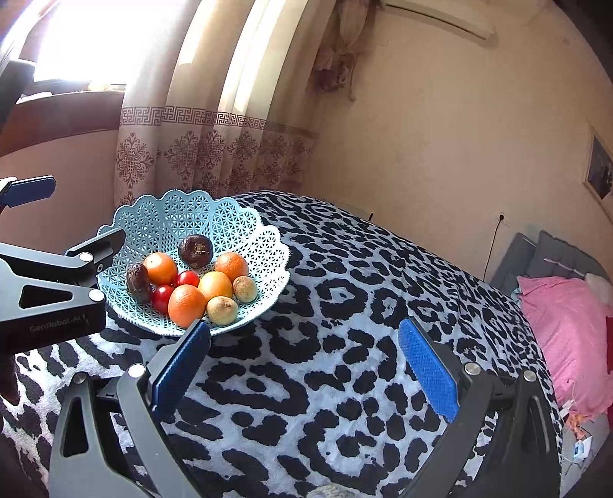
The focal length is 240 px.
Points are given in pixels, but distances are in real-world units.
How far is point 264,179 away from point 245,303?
1186 mm

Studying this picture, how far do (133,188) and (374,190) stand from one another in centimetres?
148.0

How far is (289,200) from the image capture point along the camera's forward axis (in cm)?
52.9

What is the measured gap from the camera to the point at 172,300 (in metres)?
0.18

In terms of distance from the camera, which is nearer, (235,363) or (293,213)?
(235,363)

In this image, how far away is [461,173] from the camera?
1304 mm

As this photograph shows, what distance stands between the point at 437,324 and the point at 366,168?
1458 mm

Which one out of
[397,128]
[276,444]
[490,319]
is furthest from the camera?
[397,128]

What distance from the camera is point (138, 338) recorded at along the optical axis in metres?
0.16

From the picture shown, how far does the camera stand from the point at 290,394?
0.18m

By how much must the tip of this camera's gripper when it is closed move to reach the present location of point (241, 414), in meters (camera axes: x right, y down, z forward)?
(-0.050, 0.090, 0.019)

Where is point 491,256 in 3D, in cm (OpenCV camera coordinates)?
(139.8, 2.4, 135.6)

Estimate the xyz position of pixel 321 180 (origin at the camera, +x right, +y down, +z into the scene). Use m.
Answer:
(0.124, -0.541, 1.703)

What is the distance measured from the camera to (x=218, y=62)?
0.49m

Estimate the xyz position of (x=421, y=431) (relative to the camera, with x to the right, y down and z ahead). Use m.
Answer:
(0.115, 0.175, 0.161)

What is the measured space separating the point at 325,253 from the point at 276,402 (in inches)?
9.97

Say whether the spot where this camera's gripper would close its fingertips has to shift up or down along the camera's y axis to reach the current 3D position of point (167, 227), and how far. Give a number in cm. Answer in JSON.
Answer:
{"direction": "up", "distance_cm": 7.0}

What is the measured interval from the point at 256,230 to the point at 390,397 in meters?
0.26

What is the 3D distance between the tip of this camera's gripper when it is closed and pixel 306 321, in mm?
131

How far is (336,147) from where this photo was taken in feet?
5.14

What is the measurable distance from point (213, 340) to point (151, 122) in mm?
548

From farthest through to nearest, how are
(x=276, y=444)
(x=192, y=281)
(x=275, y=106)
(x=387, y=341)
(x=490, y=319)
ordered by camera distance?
(x=275, y=106) > (x=490, y=319) > (x=387, y=341) > (x=192, y=281) > (x=276, y=444)

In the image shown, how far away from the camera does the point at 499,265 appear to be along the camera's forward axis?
4.441 ft

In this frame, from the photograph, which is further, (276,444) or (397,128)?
(397,128)

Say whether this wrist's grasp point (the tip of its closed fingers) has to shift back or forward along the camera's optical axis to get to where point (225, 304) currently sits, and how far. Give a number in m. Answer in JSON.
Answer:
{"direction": "forward", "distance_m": 0.064}

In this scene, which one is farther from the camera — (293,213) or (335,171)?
(335,171)

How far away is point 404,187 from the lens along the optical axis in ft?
4.93
